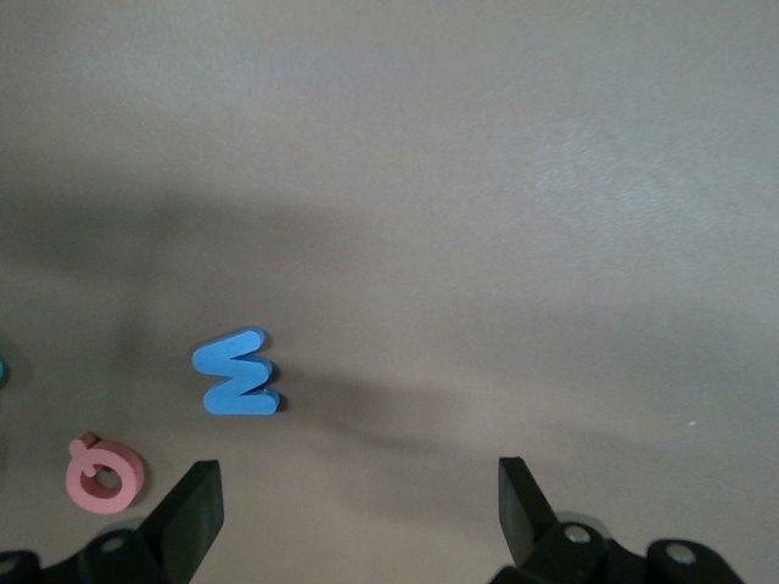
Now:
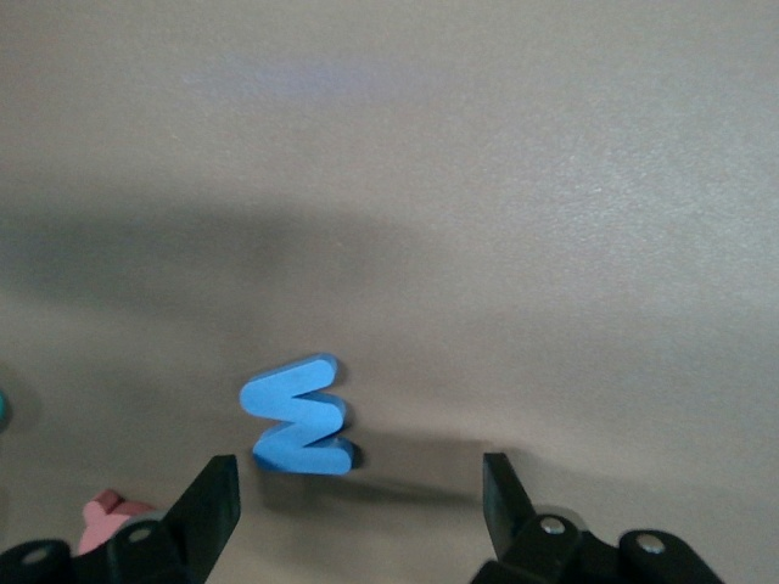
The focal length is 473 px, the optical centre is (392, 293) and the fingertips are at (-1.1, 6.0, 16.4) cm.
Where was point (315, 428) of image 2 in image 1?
[248, 381]
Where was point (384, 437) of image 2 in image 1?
[302, 387]
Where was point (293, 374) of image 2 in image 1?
[231, 341]
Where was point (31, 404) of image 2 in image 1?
[24, 367]
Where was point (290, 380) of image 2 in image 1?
[228, 346]
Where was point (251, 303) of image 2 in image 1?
[191, 284]
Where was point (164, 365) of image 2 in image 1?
[131, 337]
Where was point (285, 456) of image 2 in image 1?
[226, 403]
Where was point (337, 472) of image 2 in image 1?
[265, 413]
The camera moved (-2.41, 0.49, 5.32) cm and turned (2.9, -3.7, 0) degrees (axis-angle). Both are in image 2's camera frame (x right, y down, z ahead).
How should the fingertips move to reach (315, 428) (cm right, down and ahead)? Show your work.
Match in image 1: (248, 381)
Lens distortion: small
Without the rotation = (248, 381) rotated by (-2.9, 3.7, 0) degrees = (279, 404)
Disparity in x = 279 - 315 = -36 px
Pixels from centre = 279 - 392 = -113 px
Depth = (focal length * move right - pixels from centre * move ahead) / disparity = (473 * (-2.41) - (-113) * 5.32) / (-36) = (-1139.93 - (-601.16)) / (-36) = -538.77 / (-36) = 15.0 cm
Right of the camera = (x - centre x) * depth / focal length = (315 - 392) * 15.0 / 473 = -2.4 cm
Down from the camera = (y - centre y) * depth / focal length = (428 - 293) * 15.0 / 473 = 4.3 cm
Offset = (right, down, depth) - fingertips = (-2.4, 4.3, 15.0) - (-1.1, 6.0, 16.4) = (-1.3, -1.7, -1.4) cm
Between the fingers? no
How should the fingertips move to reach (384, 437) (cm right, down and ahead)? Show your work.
Match in image 1: (302, 387)
Lens distortion: small
Without the rotation = (302, 387) rotated by (-2.9, 3.7, 0) degrees = (332, 411)
Disparity in x = 332 - 384 = -52 px
Pixels from centre = 332 - 392 = -60 px
Depth = (focal length * move right - pixels from centre * move ahead) / disparity = (473 * (-2.41) - (-60) * 5.32) / (-52) = (-1139.93 - (-319.2)) / (-52) = -820.73 / (-52) = 15.8 cm
Right of the camera = (x - centre x) * depth / focal length = (384 - 392) * 15.8 / 473 = -0.3 cm
Down from the camera = (y - centre y) * depth / focal length = (437 - 293) * 15.8 / 473 = 4.8 cm
Offset = (right, down, depth) - fingertips = (-0.3, 4.8, 15.8) - (-1.1, 6.0, 16.4) = (0.8, -1.2, -0.6) cm
Between the fingers? maybe
